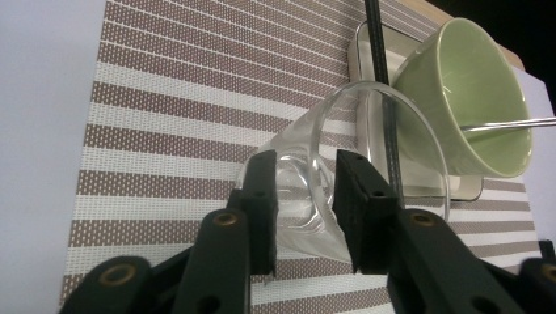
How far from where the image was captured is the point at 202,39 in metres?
0.18

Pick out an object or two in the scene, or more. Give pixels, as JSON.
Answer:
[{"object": "glass", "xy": [341, 131]}]

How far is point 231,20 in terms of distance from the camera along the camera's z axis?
0.629 ft

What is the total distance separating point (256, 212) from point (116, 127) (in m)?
0.10

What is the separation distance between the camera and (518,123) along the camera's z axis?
229 millimetres

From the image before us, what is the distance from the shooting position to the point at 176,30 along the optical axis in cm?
17.0

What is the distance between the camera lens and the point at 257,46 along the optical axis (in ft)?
0.65

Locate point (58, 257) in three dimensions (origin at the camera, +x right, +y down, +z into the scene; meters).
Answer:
(-0.094, 0.043, 0.120)

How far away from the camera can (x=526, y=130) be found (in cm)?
22.7

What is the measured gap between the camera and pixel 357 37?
227 mm

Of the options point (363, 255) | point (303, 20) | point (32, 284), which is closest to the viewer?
point (363, 255)

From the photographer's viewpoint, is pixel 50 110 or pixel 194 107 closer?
pixel 50 110

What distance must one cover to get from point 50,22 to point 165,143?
0.08 m

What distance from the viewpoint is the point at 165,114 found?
15.6cm

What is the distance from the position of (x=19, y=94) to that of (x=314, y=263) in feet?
0.58

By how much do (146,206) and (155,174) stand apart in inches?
0.65

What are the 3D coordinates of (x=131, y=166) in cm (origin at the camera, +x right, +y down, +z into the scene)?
(-7.3, 0.5, 14.1)

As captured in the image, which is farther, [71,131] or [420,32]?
[420,32]
